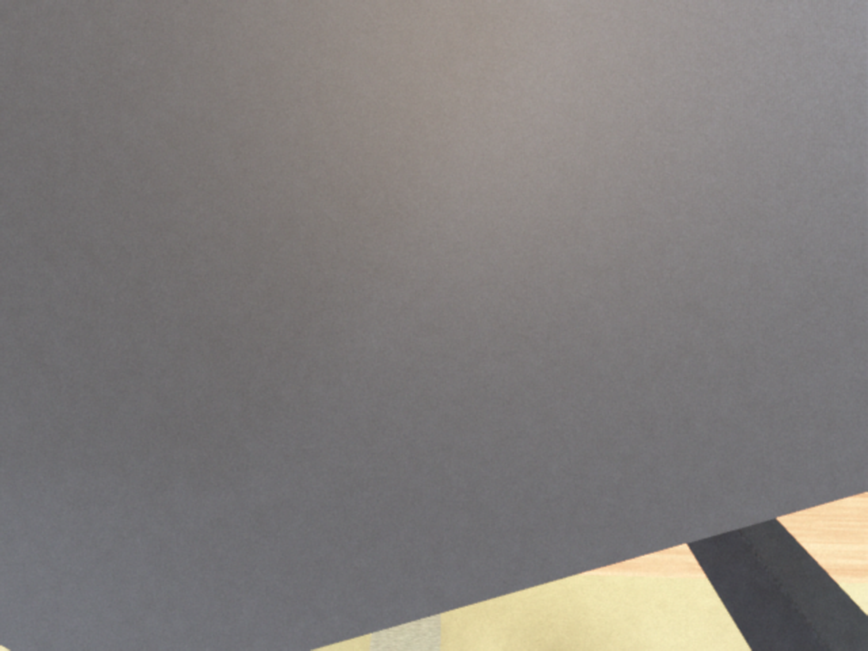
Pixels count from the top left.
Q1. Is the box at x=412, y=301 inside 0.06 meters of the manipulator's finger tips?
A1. No.

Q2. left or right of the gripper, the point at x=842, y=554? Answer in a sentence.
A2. The point at x=842, y=554 is positioned to the gripper's right.

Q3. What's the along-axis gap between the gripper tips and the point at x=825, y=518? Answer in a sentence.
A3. To be level with the point at x=825, y=518, the gripper must still advance 2.0 centimeters.

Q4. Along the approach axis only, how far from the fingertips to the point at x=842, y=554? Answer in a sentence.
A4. In the gripper's forward direction, the gap from the tips to the point at x=842, y=554 measures 2.1 centimeters.

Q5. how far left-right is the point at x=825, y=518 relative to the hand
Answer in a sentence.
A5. The lateral shift required before the jaws line up with the point at x=825, y=518 is 10.0 centimeters to the right.

